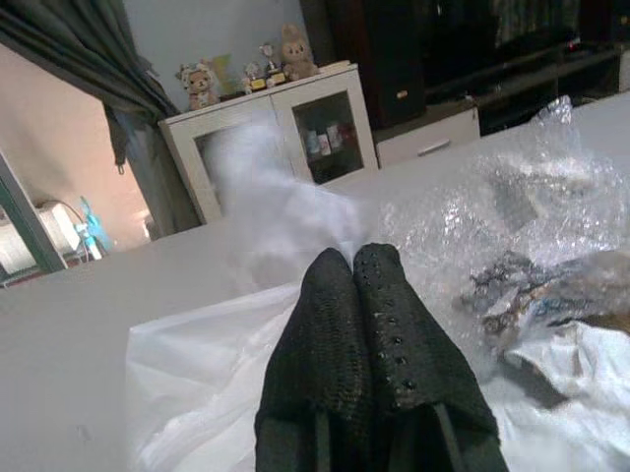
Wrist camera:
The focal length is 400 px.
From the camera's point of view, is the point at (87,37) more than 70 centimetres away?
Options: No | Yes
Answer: Yes
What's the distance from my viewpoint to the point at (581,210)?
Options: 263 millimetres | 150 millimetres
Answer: 263 millimetres
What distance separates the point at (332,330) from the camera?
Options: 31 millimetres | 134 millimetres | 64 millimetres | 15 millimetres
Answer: 64 millimetres
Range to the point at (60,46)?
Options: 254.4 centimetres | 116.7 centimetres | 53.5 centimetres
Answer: 116.7 centimetres
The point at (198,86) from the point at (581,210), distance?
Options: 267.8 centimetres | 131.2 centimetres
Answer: 131.2 centimetres
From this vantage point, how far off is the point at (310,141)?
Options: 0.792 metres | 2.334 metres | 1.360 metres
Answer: 1.360 metres
